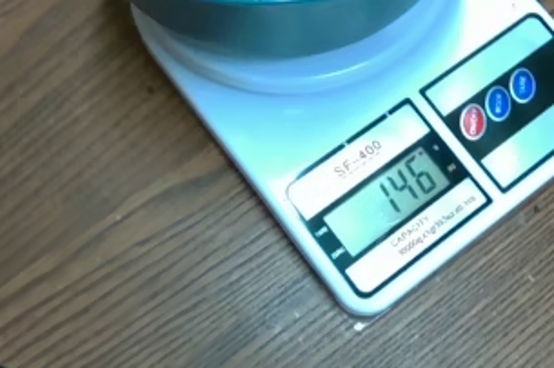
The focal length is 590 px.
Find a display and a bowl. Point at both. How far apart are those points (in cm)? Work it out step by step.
Display: pixel (409, 184), depth ~ 24.0 cm
Bowl: pixel (267, 28), depth ~ 18.8 cm
Gap in the image plane ~ 7.2 cm
Depth gap = 24.0 - 18.8 = 5.2 cm
Straight-line distance = sqrt(gap in the image plane**2 + depth gap**2) = sqrt(7.2**2 + 5.2**2) = 8.9 cm
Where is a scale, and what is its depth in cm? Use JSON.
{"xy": [393, 136], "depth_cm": 24.4}
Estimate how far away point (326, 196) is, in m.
0.237
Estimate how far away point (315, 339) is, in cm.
23.7
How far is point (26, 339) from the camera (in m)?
0.237
